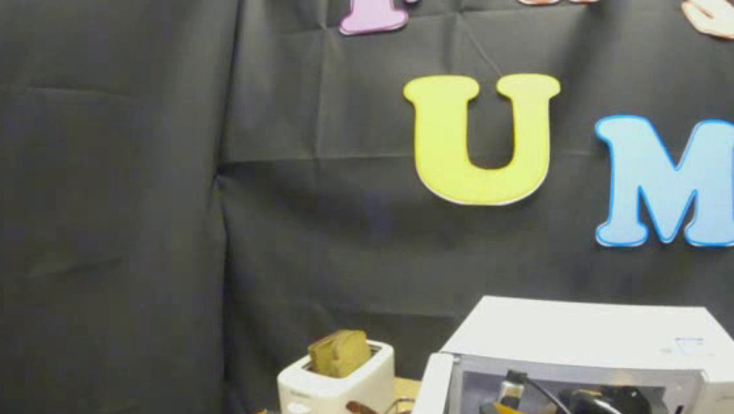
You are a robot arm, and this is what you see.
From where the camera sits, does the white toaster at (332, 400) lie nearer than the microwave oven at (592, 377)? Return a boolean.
false
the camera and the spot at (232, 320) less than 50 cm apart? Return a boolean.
false
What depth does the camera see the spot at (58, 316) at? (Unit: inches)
26 in
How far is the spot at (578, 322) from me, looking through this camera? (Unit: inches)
23 in
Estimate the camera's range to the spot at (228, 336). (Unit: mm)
1079 mm
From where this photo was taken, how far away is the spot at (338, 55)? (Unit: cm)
103 cm
